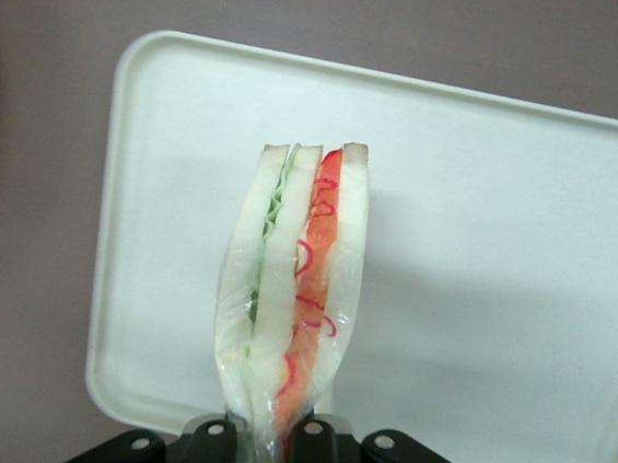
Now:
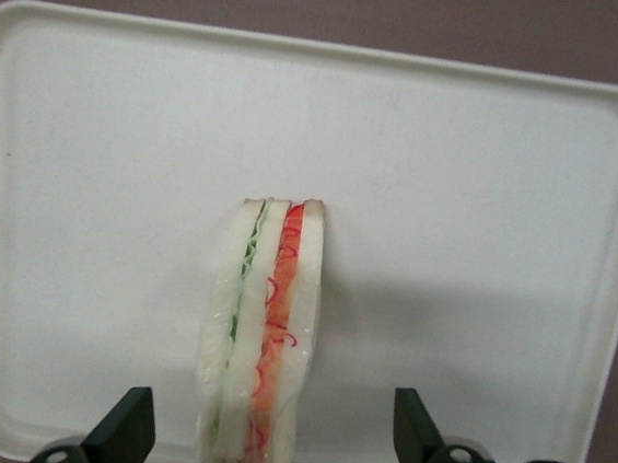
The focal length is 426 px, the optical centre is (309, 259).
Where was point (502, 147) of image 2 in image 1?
[581, 182]
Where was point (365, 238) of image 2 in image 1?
[449, 254]
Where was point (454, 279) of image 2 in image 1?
[525, 296]
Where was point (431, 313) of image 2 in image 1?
[501, 325]
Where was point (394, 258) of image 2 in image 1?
[472, 274]
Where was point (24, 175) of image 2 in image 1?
[152, 180]
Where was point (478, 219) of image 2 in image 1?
[552, 244]
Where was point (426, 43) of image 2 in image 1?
[520, 85]
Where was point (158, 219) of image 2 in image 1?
hidden
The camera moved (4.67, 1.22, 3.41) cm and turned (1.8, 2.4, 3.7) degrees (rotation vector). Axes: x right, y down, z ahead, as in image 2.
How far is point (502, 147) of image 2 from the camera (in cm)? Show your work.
Same point in image 1: (581, 182)
Lens distortion: small
Corrected for the turn = (581, 182) rotated by (-1.8, -2.4, -3.7) degrees = (550, 181)
Parallax in x = 550 - 502 = 48 px
Pixels from centre = 550 - 309 = 241 px
Depth = (focal length * move right - pixels from centre * move ahead) / parallax = (426 * 4.67 - 241 * 3.41) / 48 = (1989.42 - 821.81) / 48 = 1167.61 / 48 = 24.3 cm
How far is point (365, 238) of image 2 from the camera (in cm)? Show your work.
Same point in image 1: (449, 254)
Lens distortion: small
Corrected for the turn = (449, 254) rotated by (-1.8, -2.4, -3.7) degrees = (429, 259)
Parallax in x = 429 - 365 = 64 px
Pixels from centre = 429 - 309 = 120 px
Depth = (focal length * move right - pixels from centre * move ahead) / parallax = (426 * 4.67 - 120 * 3.41) / 64 = (1989.42 - 409.2) / 64 = 1580.22 / 64 = 24.7 cm
